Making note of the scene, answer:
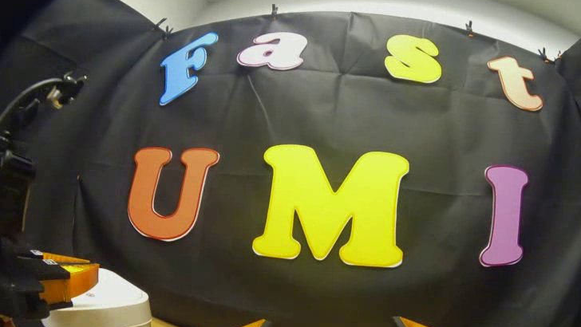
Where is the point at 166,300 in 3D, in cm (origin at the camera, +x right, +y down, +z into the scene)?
(-41.9, 45.4, 62.8)

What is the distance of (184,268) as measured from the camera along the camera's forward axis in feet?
2.094

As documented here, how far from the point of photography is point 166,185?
0.754 metres

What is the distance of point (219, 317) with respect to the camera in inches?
22.89

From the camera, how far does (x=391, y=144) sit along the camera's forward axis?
0.640 metres

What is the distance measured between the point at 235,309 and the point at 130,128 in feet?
2.849

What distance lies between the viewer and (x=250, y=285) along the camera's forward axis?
585mm

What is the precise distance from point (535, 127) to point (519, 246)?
468mm

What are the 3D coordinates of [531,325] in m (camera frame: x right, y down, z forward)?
(0.720, 0.518, 0.345)

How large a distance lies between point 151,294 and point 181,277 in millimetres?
176

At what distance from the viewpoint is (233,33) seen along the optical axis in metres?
1.021

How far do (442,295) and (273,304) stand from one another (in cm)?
44.6

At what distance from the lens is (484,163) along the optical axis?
0.554 m

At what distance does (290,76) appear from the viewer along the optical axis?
32.54 inches

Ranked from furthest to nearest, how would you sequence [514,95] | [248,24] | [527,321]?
[248,24] > [514,95] > [527,321]

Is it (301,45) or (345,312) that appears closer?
(345,312)

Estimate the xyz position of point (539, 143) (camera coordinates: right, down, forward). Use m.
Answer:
(0.778, -0.133, 0.525)

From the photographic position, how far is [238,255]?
0.614m

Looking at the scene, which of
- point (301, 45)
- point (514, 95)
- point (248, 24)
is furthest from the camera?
point (248, 24)

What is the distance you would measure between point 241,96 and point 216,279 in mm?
646

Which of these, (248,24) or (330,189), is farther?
(248,24)

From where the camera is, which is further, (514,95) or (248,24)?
(248,24)

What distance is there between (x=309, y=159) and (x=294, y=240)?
0.777ft
